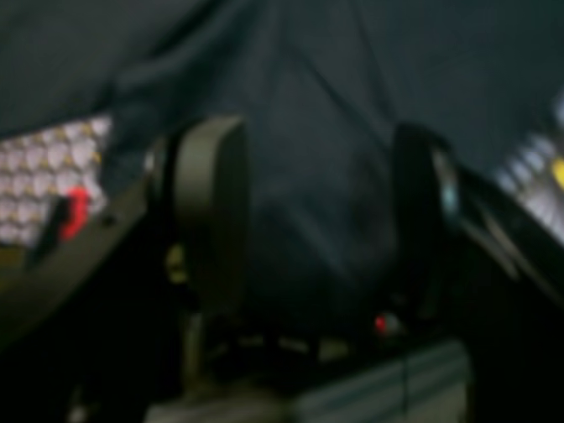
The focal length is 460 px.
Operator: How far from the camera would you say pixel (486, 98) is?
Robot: roughly 13.1 centimeters
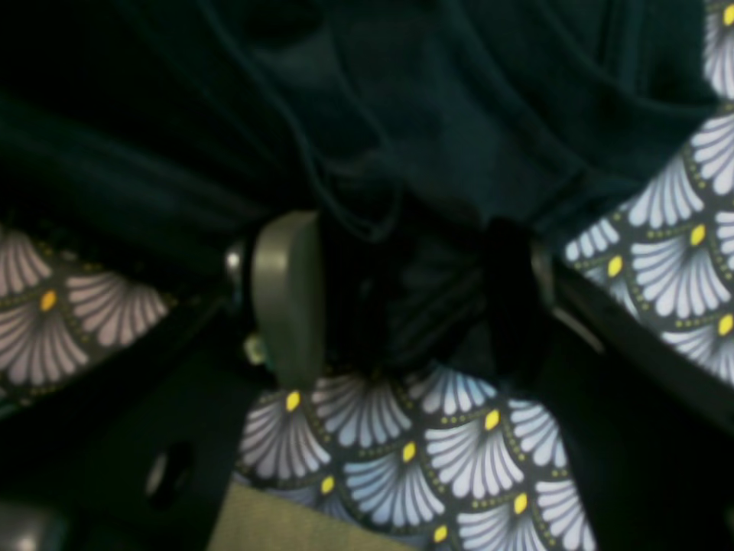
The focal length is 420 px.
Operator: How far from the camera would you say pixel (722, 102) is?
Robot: roughly 11.9 centimeters
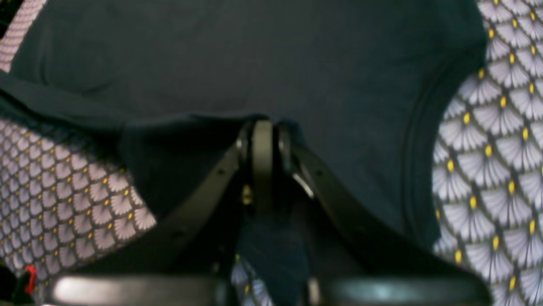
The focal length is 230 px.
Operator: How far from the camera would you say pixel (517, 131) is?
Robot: roughly 17.4 centimeters
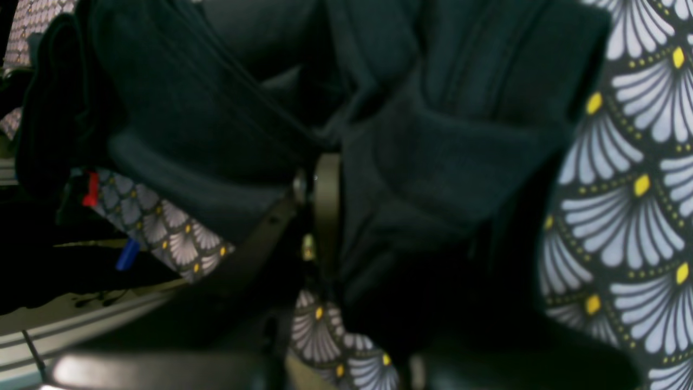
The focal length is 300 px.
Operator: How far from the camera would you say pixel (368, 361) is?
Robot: roughly 14.3 centimeters
